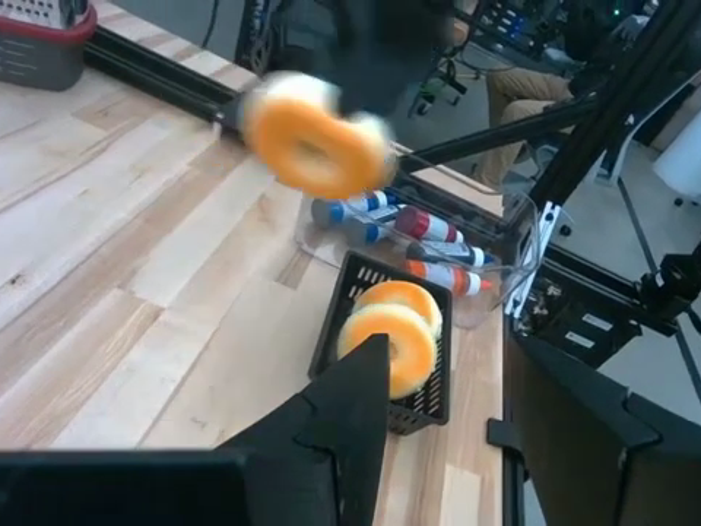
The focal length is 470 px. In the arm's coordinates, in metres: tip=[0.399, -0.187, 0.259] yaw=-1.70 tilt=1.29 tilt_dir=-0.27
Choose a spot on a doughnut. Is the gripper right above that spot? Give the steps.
Doughnut: at (389, 319)
Going straight down, the gripper lands: below the picture
Error right in the picture ≈ 0.046 m
Error up in the picture ≈ 0.184 m
Picture right, in the arm's axes = (cos(yaw), sin(yaw)) = (cos(-1.70), sin(-1.70)) = (-0.129, -0.992)
Picture up, in the arm's axes = (-sin(yaw), cos(yaw)) = (0.992, -0.129)
Move = error right · picture right + error up · picture up = 0.046 · (-0.129, -0.992) + 0.184 · (0.992, -0.129) = (0.177, -0.069) m
Goal = tip + move = (0.399, -0.187) + (0.177, -0.069) = (0.576, -0.256) m
Distance to move = √(0.177² + (-0.069)²) = 0.190 m
Lined up (within 0.02 m)? 0.190 ≥ 0.02, so no
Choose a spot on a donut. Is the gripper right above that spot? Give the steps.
Donut: at (402, 292)
Going straight down, the gripper lands: below the picture
Error right in the picture ≈ 0.063 m
Error up in the picture ≈ 0.240 m
Picture right, in the arm's axes = (cos(yaw), sin(yaw)) = (cos(-1.70), sin(-1.70)) = (-0.129, -0.992)
Picture up, in the arm's axes = (-sin(yaw), cos(yaw)) = (0.992, -0.129)
Move = error right · picture right + error up · picture up = 0.063 · (-0.129, -0.992) + 0.240 · (0.992, -0.129) = (0.230, -0.093) m
Goal = tip + move = (0.399, -0.187) + (0.230, -0.093) = (0.629, -0.280) m
Distance to move = √(0.230² + (-0.093)²) = 0.248 m
Lined up (within 0.02 m)? 0.248 ≥ 0.02, so no
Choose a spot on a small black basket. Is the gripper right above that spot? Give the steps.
Small black basket: at (422, 409)
Going straight down, the gripper lands: below the picture
Error right in the picture ≈ 0.103 m
Error up in the picture ≈ 0.162 m
Picture right, in the arm's axes = (cos(yaw), sin(yaw)) = (cos(-1.70), sin(-1.70)) = (-0.129, -0.992)
Picture up, in the arm's axes = (-sin(yaw), cos(yaw)) = (0.992, -0.129)
Move = error right · picture right + error up · picture up = 0.103 · (-0.129, -0.992) + 0.162 · (0.992, -0.129) = (0.147, -0.123) m
Goal = tip + move = (0.399, -0.187) + (0.147, -0.123) = (0.546, -0.310) m
Distance to move = √(0.147² + (-0.123)²) = 0.192 m
Lined up (within 0.02 m)? 0.192 ≥ 0.02, so no
